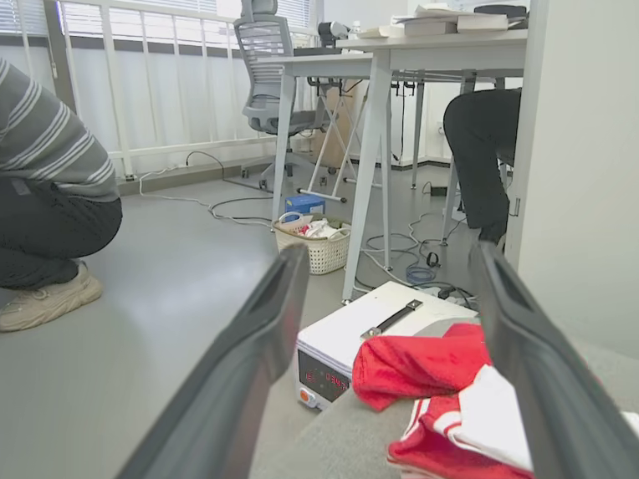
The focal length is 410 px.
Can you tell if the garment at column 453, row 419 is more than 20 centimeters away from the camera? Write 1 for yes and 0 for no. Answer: 1
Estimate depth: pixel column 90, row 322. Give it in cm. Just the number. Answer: 138.1
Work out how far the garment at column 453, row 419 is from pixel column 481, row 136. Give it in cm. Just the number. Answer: 125.2
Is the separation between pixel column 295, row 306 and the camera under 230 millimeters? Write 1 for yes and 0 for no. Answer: 1
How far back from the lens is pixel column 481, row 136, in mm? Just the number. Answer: 1318
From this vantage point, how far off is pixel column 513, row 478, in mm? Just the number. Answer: 250
